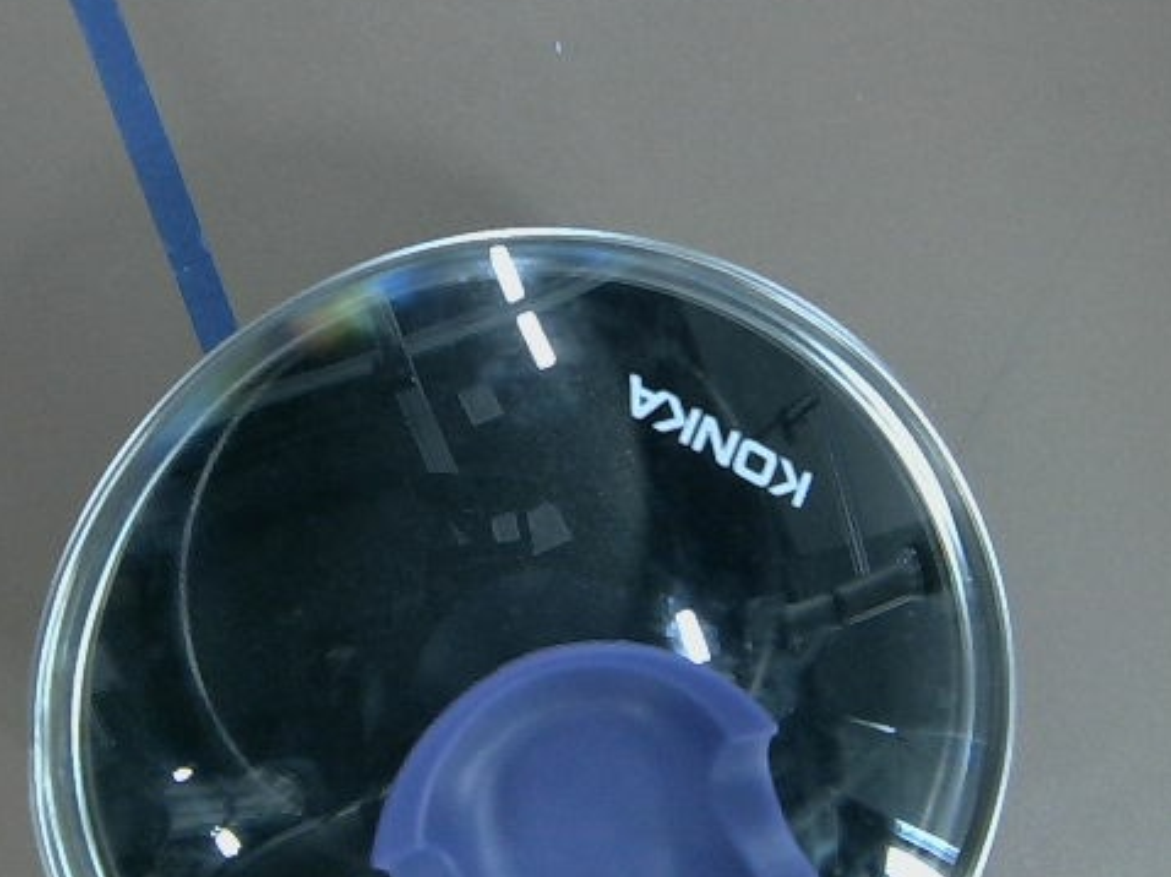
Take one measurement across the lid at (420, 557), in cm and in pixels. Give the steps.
Actual size ≈ 17.1 cm
Edge pixels: (64, 557), (990, 557)
Size in the image = 990 − 64 = 926 px
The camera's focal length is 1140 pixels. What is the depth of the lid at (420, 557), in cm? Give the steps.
Depth = focal length × actual size ÷ size in the image = 1140 × 17.1 ÷ 926 = 21.1 cm
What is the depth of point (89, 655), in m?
0.204
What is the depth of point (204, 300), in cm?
27.5
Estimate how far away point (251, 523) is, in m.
0.220
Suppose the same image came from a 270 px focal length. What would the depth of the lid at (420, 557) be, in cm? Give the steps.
Depth = focal length × actual size ÷ size in the image = 270 × 17.1 ÷ 926 = 5.0 cm
